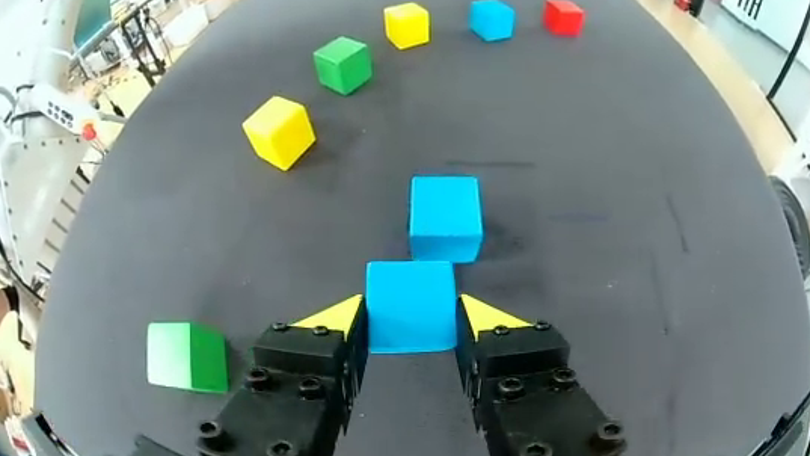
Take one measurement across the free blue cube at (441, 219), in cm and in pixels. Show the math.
True size ≈ 3.0 cm
Endpoints: (409, 219), (481, 219)
Apparent size = 481 - 409 = 72 px
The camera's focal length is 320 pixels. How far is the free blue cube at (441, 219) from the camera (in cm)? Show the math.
Depth = focal length * true size / apparent size = 320 * 3.0 / 72 = 13.3 cm
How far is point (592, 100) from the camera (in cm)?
22.2
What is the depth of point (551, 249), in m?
0.152
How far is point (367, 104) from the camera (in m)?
0.220
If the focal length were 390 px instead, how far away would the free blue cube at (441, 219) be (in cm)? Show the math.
Depth = focal length * true size / apparent size = 390 * 3.0 / 72 = 16.2 cm
